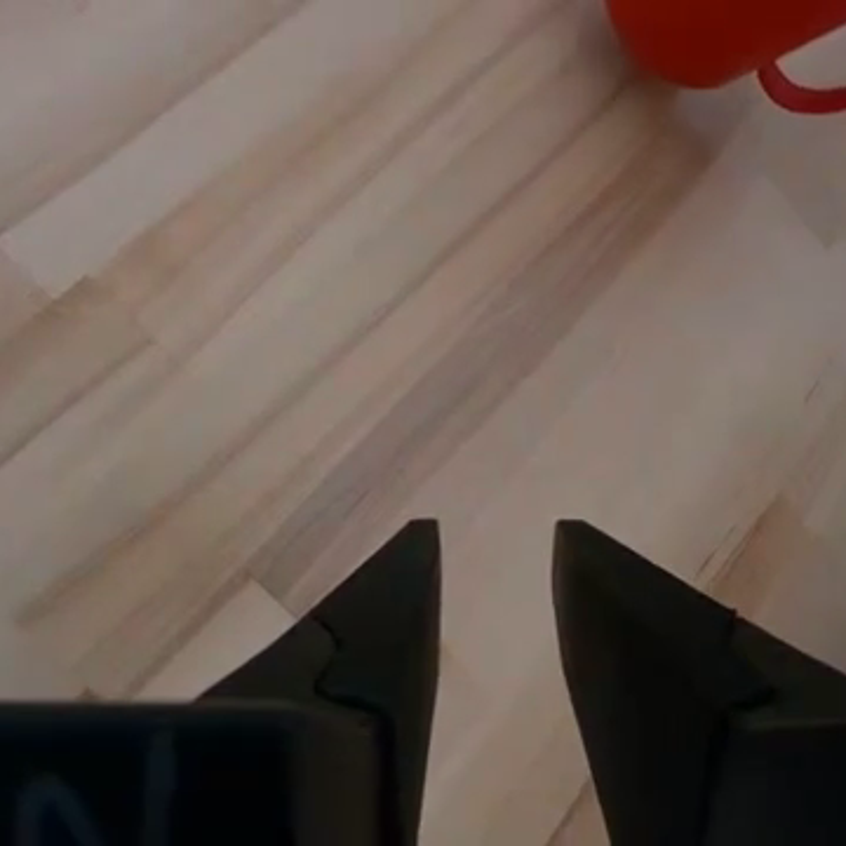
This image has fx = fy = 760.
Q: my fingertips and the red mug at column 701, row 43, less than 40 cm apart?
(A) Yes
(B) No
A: (A) Yes
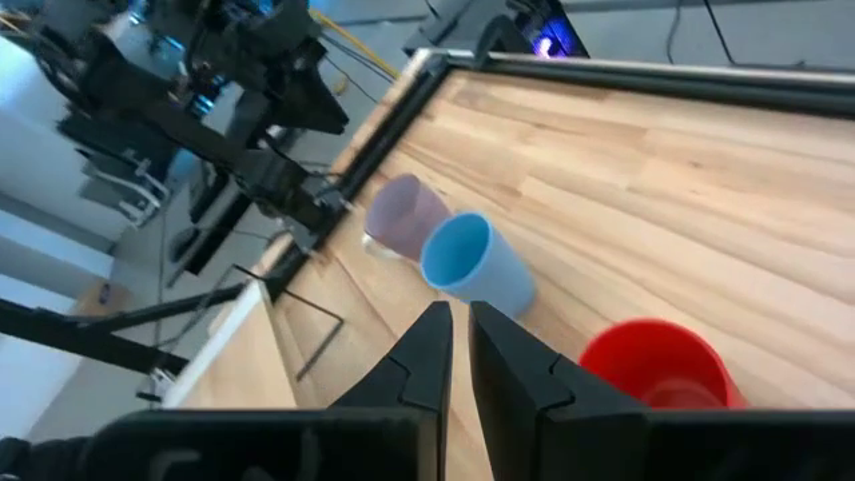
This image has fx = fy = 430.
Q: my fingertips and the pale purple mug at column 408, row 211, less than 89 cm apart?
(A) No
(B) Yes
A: (B) Yes
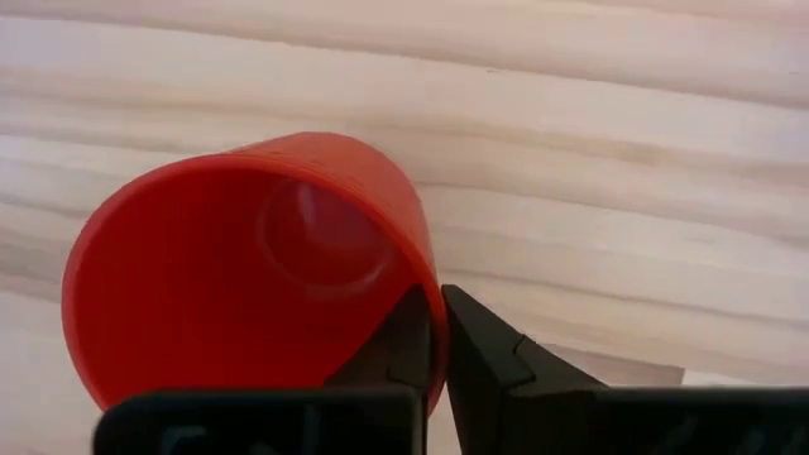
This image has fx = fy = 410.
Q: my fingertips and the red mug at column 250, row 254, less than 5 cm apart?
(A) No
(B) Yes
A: (A) No
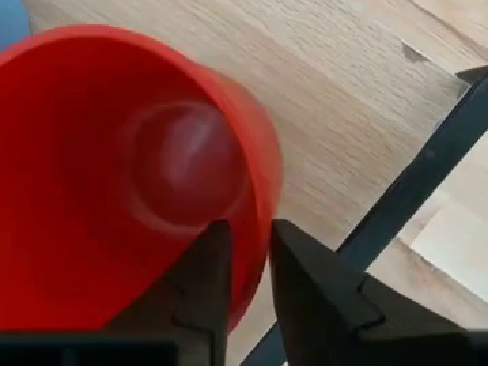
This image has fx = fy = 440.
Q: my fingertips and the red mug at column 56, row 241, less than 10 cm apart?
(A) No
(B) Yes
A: (B) Yes
